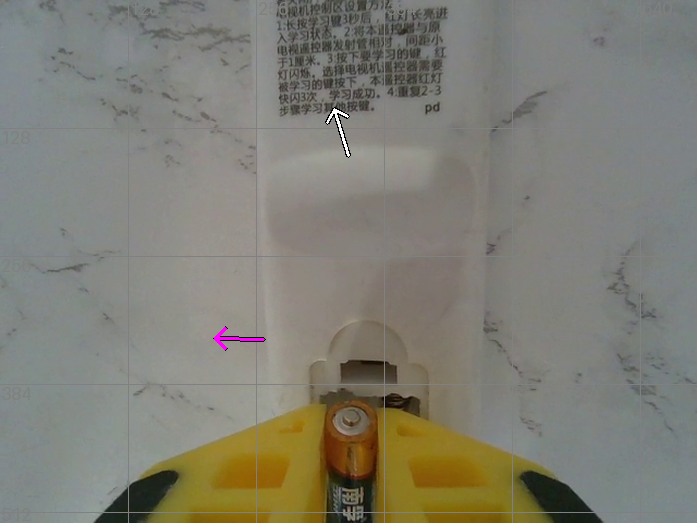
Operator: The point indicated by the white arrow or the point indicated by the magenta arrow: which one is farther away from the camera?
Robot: the point indicated by the magenta arrow
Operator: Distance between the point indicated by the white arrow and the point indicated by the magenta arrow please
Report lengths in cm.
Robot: 6.8 cm
